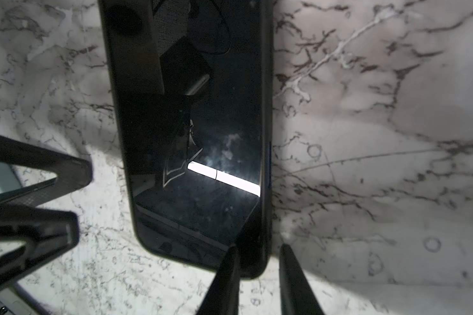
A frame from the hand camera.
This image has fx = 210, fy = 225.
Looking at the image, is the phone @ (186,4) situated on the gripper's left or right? left
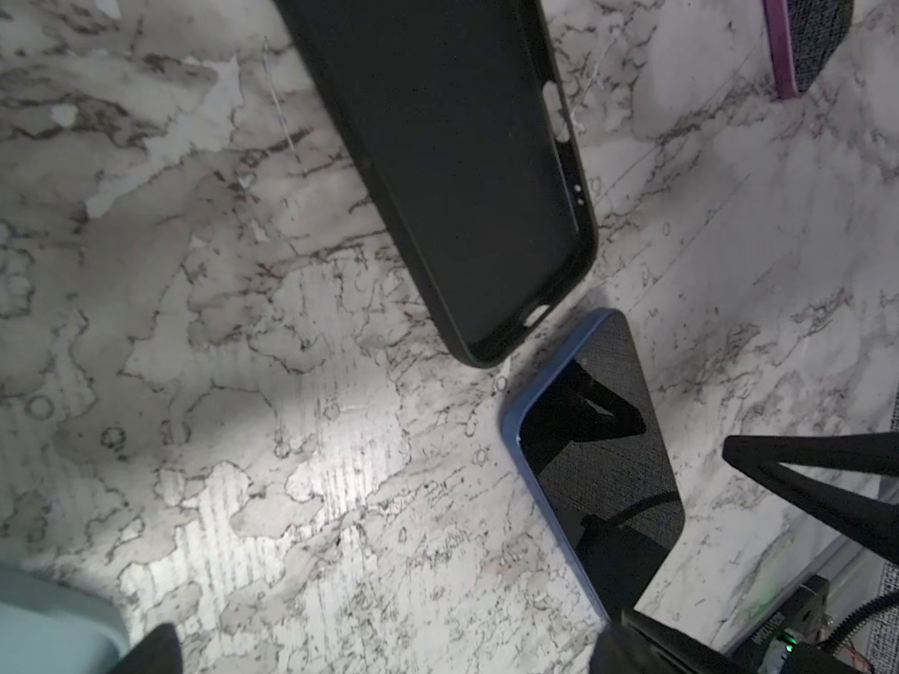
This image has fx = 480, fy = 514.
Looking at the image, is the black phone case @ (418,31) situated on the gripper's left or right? right
